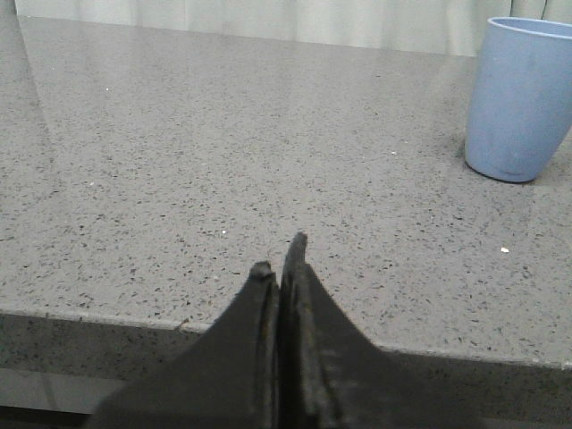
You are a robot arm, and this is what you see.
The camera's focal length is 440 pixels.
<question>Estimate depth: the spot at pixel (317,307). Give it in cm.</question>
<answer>Looks like 9.2 cm.</answer>
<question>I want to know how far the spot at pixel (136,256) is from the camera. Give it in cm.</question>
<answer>It's roughly 22.3 cm from the lens.</answer>
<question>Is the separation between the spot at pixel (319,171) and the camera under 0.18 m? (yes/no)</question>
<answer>no</answer>
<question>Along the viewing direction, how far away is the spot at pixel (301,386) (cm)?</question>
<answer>That's 7.3 cm.</answer>
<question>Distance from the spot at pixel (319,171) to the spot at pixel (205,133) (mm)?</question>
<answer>I get 110 mm.</answer>
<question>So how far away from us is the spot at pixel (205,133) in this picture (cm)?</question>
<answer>37.0 cm or so.</answer>
